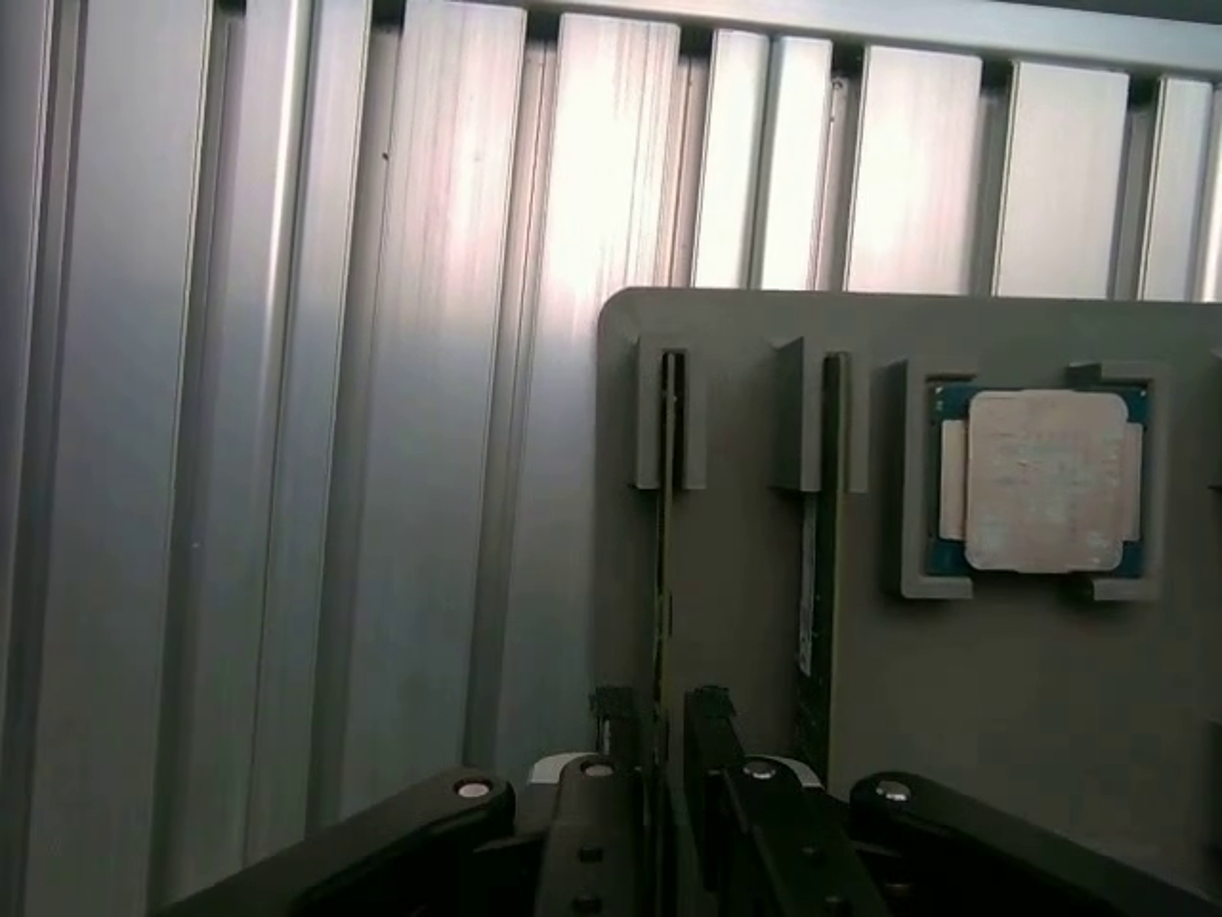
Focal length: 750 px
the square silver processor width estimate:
3.8 cm.
